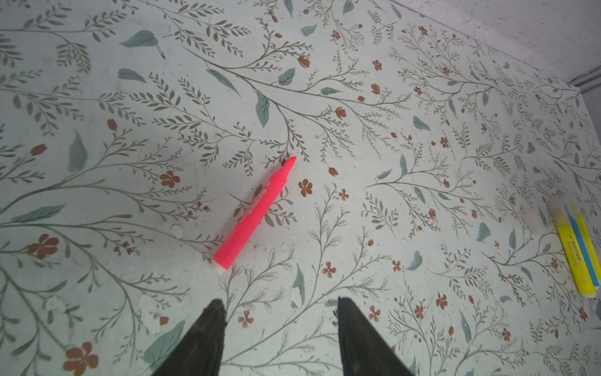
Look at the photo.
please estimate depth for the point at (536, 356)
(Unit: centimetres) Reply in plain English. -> The point at (536, 356) appears at a camera distance of 29.3 cm.
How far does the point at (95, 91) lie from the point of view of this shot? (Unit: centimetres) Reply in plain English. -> Along the camera's viewing axis, the point at (95, 91) is 17.2 cm out.
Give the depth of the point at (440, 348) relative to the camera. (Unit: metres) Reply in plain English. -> From the viewpoint of this photo, the point at (440, 348) is 0.243 m away.
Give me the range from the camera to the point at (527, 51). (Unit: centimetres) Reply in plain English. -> The depth of the point at (527, 51) is 51.2 cm.
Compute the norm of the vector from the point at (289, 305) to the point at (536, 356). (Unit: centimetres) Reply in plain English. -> The point at (536, 356) lies at a distance from the point at (289, 305) of about 33.2 cm.
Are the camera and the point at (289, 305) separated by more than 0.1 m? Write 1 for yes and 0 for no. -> 1
